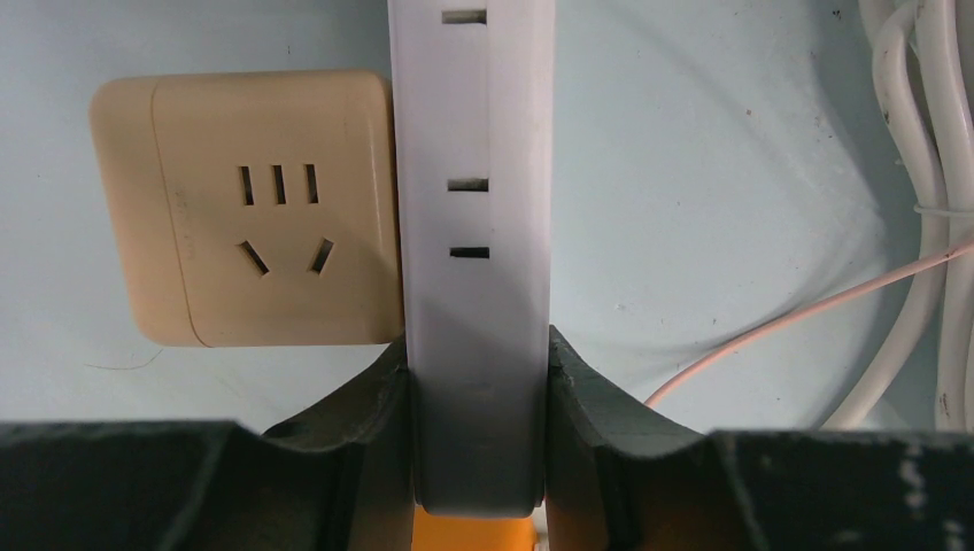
Is the plug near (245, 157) positioned to the left or right of the gripper in this frame?
A: left B: right
Answer: A: left
What is the depth value of the plug?
A: 91 mm B: 45 mm C: 184 mm D: 22 mm
Answer: A: 91 mm
